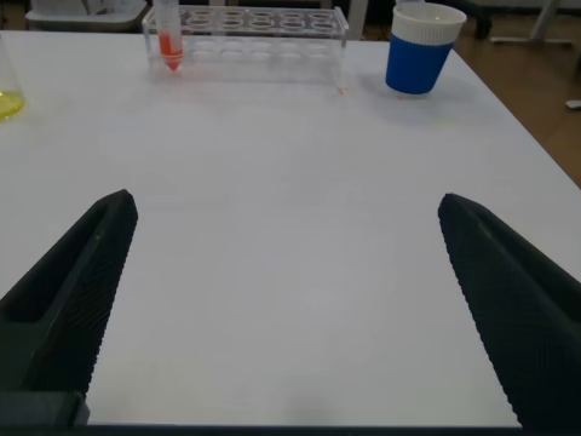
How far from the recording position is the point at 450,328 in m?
0.266

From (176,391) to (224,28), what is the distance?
42.5cm

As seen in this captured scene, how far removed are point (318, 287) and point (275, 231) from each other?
62 mm

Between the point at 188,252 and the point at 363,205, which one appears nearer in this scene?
the point at 188,252

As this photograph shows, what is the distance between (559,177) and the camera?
15.67 inches

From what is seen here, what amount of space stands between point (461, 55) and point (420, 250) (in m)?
2.710

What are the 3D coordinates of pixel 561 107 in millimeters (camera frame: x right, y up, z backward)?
(1397, 574, -2147)

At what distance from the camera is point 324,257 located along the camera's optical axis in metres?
0.301

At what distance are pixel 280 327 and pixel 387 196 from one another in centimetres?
16.7

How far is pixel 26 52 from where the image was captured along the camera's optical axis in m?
0.536

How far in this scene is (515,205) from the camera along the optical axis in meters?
0.364

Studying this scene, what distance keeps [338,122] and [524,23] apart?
11.537ft

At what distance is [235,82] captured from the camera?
504 mm

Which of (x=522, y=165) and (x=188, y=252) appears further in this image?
(x=522, y=165)

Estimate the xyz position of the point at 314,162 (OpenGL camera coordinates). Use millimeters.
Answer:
(22, 54, -389)

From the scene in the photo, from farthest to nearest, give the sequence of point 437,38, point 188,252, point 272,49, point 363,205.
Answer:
point 272,49
point 437,38
point 363,205
point 188,252

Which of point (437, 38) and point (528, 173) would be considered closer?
point (528, 173)

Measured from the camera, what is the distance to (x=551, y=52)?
2722mm

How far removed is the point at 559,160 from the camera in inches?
69.84

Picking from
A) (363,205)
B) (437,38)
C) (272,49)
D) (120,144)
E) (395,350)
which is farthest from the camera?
(272,49)

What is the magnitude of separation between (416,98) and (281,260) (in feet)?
1.044

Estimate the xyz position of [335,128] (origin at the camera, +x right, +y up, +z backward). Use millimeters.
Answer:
(49, 97, -437)

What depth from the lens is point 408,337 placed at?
0.848 feet
